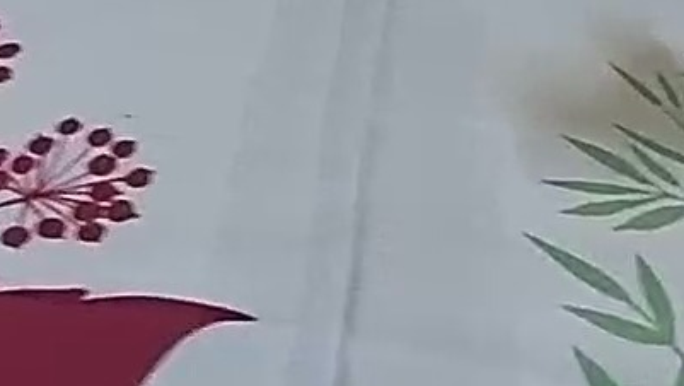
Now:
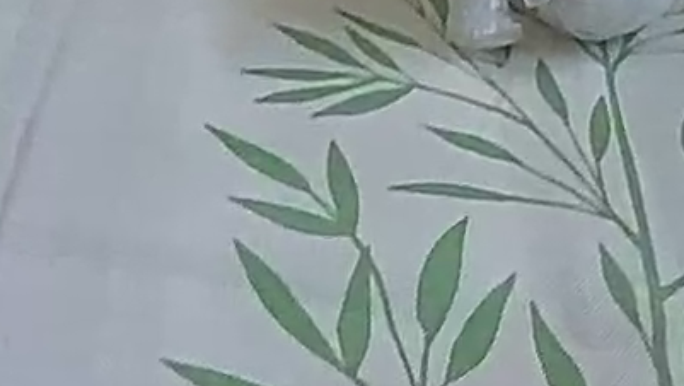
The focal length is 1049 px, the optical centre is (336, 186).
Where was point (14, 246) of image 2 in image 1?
[367, 344]
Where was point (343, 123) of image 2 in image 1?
[643, 237]
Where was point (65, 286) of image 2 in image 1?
[423, 384]
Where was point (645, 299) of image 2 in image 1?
out of view
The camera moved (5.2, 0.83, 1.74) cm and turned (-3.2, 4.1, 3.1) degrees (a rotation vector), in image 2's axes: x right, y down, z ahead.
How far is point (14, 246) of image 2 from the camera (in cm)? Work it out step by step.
In image 1: (367, 344)
Lens distortion: too large to triangulate
Depth ~ 18.6 cm
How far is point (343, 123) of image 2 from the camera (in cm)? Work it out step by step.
In image 1: (643, 237)
Lens distortion: too large to triangulate
Depth ~ 21.9 cm
